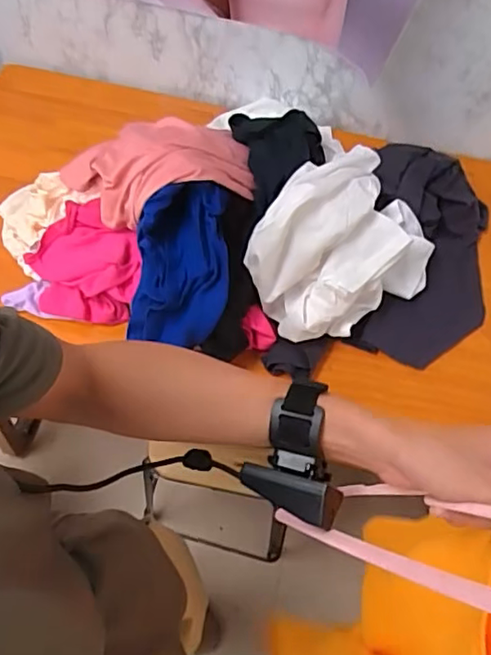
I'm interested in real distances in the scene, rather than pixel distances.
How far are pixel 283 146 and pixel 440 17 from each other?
27.1 centimetres

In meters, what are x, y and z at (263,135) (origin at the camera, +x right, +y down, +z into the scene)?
(0.025, -0.279, 0.827)

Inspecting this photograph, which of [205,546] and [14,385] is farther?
[205,546]

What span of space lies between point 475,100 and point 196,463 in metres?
0.754

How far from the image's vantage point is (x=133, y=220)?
773 mm

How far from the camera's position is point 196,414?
1.403 ft

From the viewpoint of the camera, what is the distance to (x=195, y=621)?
0.594 metres

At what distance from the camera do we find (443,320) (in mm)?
847

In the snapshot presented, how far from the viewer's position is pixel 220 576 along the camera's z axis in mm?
1338

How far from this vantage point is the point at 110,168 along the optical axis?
30.48 inches

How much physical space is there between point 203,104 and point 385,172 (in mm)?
379

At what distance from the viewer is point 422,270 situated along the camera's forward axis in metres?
0.847

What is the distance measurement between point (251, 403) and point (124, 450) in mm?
721

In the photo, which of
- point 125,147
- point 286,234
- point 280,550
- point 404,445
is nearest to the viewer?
point 404,445

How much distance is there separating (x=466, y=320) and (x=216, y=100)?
0.576m

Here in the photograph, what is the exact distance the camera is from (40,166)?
97.8cm

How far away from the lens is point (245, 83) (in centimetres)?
98.8

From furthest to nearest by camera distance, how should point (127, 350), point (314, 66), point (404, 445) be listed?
1. point (314, 66)
2. point (127, 350)
3. point (404, 445)

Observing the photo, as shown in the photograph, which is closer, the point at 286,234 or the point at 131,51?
the point at 286,234

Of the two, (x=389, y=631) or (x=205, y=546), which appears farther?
(x=205, y=546)

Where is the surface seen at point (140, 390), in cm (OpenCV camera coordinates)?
(-7.8, 4.6, 42.5)

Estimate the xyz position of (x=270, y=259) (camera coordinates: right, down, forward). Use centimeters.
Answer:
(3.2, -8.8, 74.0)

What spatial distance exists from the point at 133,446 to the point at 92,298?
14.68 inches
